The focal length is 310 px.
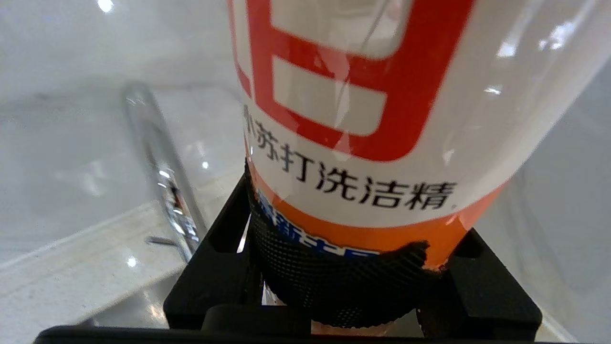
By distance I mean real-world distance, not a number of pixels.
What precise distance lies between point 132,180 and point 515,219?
1.892ft

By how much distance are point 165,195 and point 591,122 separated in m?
0.590

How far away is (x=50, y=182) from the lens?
387 mm

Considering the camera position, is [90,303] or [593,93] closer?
[593,93]

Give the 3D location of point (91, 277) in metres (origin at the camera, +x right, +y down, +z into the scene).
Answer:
(-0.347, 0.162, 0.496)

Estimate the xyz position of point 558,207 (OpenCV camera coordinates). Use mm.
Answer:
(332, 40, 406)

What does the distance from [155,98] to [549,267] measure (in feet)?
1.946

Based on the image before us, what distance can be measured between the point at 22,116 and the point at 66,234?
0.699 ft

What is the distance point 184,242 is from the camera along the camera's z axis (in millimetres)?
543

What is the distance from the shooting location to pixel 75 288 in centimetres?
48.1

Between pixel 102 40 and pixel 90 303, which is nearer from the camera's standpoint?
pixel 102 40

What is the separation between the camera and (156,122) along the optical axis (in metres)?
0.417

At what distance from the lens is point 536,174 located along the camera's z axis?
41.5cm

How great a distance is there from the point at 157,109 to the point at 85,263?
29.9 centimetres

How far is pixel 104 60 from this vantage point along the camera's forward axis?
0.332m

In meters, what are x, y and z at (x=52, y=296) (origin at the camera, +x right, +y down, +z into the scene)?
(-0.389, 0.183, 0.470)

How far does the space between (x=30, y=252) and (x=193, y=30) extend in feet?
1.288

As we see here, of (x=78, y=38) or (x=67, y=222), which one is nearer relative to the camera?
(x=78, y=38)

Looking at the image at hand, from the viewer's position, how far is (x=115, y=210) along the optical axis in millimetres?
480

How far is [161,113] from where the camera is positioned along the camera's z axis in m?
0.412

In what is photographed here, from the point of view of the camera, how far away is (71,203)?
42.6 centimetres
